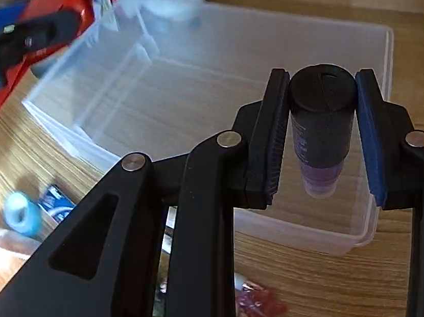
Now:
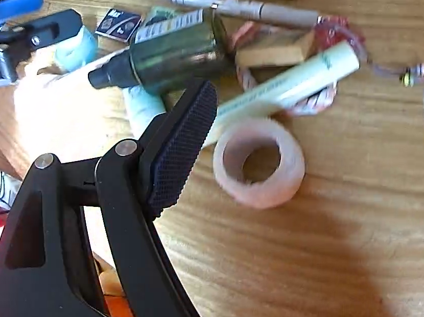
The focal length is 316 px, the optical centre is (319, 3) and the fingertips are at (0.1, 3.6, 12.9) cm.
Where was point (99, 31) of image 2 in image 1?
[42, 204]
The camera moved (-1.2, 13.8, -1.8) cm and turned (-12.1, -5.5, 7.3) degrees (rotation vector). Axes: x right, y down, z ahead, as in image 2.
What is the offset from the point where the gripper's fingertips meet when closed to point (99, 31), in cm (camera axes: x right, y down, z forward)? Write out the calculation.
In image 1: (42, 204)
Lens distortion: too large to triangulate
Estimated depth ~ 21.7 cm
Right of the camera ~ -18.4 cm
Down from the camera ~ 2.4 cm
From the fingertips = (right, down, depth) - fingertips = (-18.4, 2.4, 21.7) - (0.1, 3.6, 12.9) = (-18.5, -1.2, 8.8) cm
Between the fingers? no
